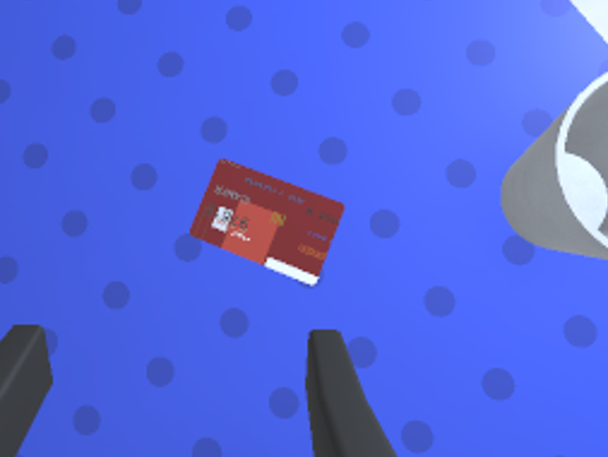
- the spot at (x=164, y=272) or the spot at (x=606, y=80) farther away: the spot at (x=164, y=272)
- the spot at (x=68, y=196) z-depth: 33.7 cm
- the card at (x=267, y=220) camera distance: 33.4 cm
- camera depth of the spot at (x=265, y=34): 34.4 cm
